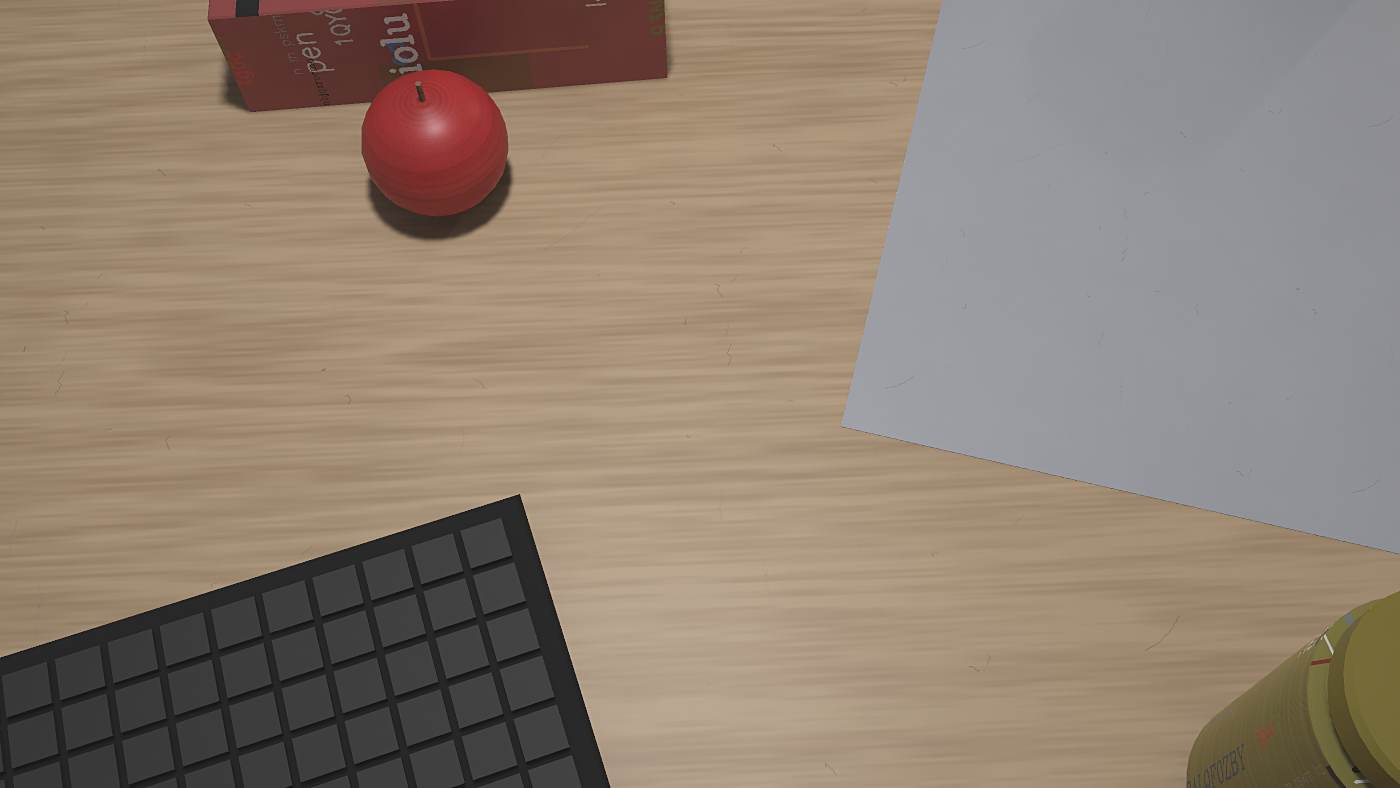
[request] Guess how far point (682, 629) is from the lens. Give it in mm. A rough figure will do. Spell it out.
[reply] five hundred nineteen millimetres
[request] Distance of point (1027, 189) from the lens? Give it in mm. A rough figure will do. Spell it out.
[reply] six hundred eleven millimetres
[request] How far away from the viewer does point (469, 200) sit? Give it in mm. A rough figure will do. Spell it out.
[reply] five hundred eighty-three millimetres
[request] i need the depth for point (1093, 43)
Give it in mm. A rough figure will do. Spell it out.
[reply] six hundred fifty millimetres
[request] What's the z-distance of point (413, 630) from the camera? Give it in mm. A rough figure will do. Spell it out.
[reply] five hundred two millimetres
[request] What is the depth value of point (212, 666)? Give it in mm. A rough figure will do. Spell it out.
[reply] four hundred ninety-six millimetres
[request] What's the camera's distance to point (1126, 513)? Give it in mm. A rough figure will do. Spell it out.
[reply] five hundred thirty-nine millimetres
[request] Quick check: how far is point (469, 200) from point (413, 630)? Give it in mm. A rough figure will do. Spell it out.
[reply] one hundred eighty-eight millimetres
